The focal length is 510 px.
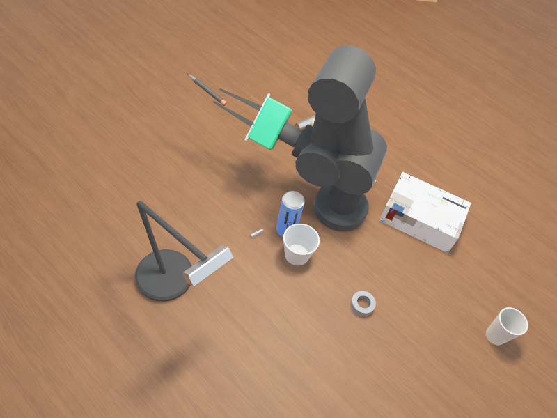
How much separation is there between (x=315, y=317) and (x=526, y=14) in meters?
1.606

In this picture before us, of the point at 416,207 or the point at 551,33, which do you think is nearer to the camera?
the point at 416,207

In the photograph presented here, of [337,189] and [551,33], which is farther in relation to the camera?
[551,33]

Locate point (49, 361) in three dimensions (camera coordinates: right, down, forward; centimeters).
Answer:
(-47.1, 31.2, 104.9)

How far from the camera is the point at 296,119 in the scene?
1.536m

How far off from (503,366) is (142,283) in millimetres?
838

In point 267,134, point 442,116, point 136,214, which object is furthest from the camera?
point 442,116

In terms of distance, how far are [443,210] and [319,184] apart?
343 mm

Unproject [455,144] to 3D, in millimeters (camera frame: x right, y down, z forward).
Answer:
(539, -196, 1554)

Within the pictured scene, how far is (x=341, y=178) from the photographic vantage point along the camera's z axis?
1.177m

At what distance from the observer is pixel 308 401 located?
1.062 m

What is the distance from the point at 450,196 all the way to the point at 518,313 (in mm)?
339

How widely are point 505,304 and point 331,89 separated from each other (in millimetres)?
698

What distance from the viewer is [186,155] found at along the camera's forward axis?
1.407 metres

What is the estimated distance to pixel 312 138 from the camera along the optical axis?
1164mm

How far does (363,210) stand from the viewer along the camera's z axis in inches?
52.12

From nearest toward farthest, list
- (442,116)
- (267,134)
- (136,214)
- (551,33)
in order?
(267,134) → (136,214) → (442,116) → (551,33)

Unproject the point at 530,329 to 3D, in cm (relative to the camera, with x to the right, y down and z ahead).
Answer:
(60.3, 28.7, 122.0)

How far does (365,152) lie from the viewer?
1135mm

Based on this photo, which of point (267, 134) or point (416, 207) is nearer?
point (267, 134)

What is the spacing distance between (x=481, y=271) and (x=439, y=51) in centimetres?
88.9

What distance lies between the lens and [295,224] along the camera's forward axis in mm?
1224

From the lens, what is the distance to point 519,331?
3.747 ft
